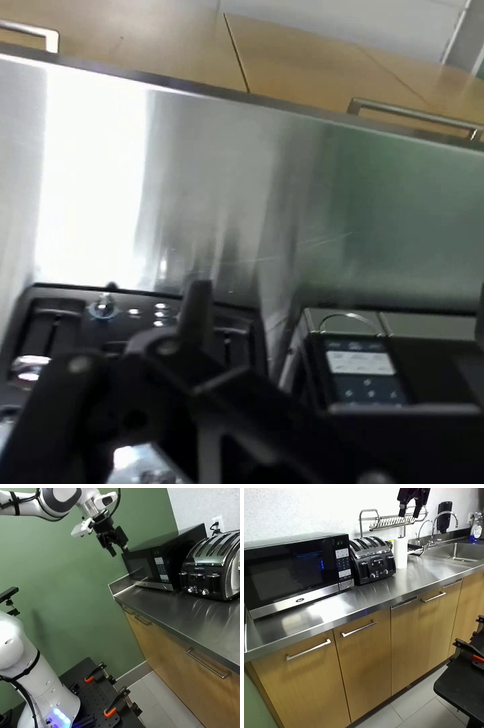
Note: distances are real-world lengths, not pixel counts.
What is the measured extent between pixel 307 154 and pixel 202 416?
43.0cm

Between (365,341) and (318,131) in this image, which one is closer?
(318,131)

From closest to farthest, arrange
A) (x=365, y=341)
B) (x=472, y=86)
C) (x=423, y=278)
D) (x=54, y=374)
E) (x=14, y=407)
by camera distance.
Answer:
(x=54, y=374), (x=14, y=407), (x=365, y=341), (x=423, y=278), (x=472, y=86)

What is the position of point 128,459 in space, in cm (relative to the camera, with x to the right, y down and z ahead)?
(-10.3, 19.8, 45.1)

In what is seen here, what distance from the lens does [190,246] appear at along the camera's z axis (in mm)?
548

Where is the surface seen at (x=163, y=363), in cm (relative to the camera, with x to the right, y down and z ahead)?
(-1.8, 2.7, 11.0)

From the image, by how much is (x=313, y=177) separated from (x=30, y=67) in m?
0.283

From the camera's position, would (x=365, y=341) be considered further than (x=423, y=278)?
No

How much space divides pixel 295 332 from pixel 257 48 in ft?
1.687

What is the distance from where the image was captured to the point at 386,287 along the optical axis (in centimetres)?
61.1

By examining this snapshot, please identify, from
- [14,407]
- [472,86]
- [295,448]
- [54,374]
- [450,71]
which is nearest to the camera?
[295,448]

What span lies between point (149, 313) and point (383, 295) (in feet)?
0.951

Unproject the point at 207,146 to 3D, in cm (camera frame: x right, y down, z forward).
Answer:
(-3.4, -9.3, 48.5)

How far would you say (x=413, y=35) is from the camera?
1.385 m

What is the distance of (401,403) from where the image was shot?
0.468m

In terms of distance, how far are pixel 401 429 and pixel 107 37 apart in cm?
68.4

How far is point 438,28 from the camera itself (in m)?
1.376

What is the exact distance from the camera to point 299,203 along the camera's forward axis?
0.531 m

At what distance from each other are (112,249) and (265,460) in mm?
483

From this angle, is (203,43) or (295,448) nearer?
(295,448)

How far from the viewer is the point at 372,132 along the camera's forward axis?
0.493m

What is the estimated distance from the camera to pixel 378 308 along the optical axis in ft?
2.065

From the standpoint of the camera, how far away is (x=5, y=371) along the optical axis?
17.82 inches
